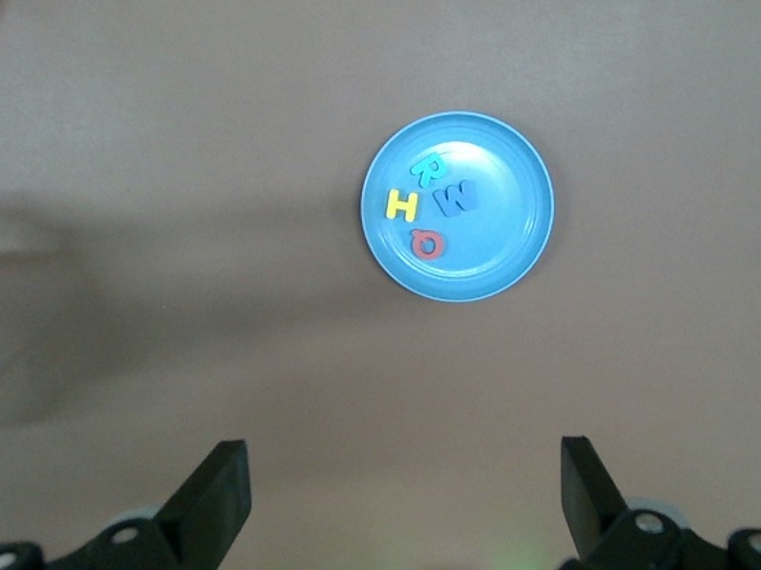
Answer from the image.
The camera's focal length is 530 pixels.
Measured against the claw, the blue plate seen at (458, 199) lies right.
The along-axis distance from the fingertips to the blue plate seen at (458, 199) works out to 401 millimeters.
